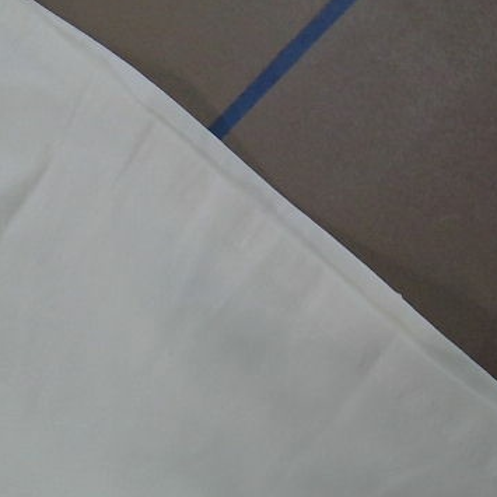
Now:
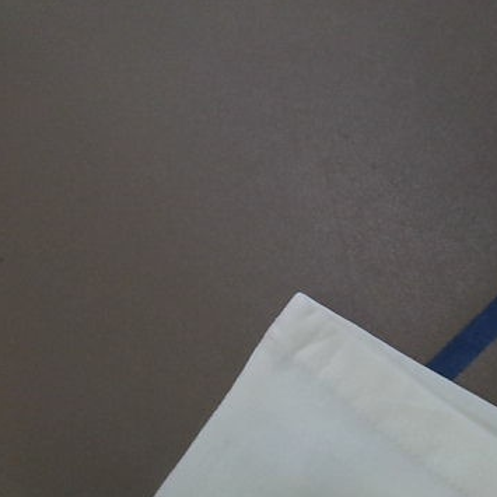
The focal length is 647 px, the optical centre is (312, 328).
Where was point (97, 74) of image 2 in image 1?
out of view
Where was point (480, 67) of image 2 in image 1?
out of view
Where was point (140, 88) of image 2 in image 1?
out of view
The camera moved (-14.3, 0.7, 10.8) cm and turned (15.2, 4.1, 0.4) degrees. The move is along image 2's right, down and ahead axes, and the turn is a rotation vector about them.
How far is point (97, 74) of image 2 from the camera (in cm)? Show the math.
In image 1: out of view, so can't triangulate
Estimated depth: about 33.3 cm
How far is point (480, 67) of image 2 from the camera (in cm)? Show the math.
In image 1: out of view, so can't triangulate
Estimated depth: about 25.3 cm
